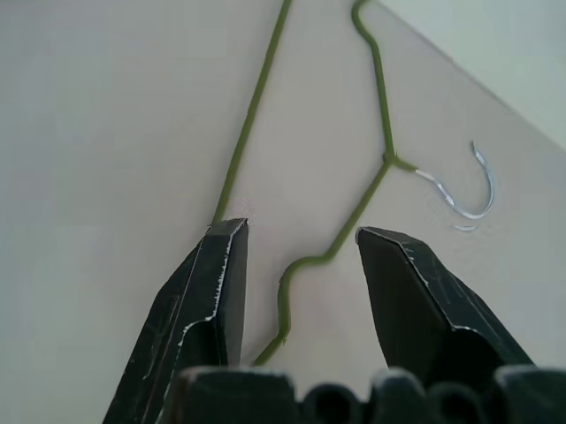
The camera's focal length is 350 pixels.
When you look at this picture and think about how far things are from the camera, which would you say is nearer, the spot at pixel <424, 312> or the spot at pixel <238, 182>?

The spot at pixel <424, 312>.

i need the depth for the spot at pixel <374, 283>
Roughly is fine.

I'd estimate 9cm.

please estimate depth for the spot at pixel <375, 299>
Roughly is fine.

Depth: 9cm.

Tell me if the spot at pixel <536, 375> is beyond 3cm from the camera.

yep

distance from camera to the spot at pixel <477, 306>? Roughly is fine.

The camera is 6cm from the spot at pixel <477, 306>.

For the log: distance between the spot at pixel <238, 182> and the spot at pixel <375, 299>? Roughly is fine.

roughly 10cm

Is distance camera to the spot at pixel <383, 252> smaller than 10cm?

yep

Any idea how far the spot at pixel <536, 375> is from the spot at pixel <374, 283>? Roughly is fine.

The distance is about 4cm.

